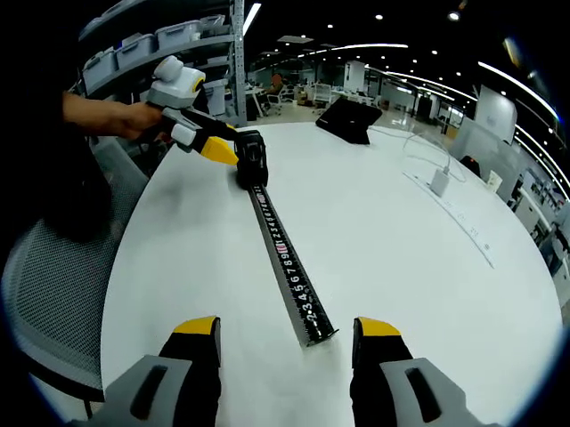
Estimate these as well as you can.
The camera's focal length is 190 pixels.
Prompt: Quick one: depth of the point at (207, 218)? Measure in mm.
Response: Roughly 249 mm.

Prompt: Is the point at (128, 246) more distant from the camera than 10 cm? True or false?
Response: True.

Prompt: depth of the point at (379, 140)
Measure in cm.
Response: Approximately 55.4 cm.

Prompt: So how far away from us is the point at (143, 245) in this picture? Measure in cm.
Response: It's roughly 21.0 cm from the lens.

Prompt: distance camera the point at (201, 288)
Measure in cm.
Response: Close to 17.3 cm.

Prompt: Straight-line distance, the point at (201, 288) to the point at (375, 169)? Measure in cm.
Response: 39.8 cm

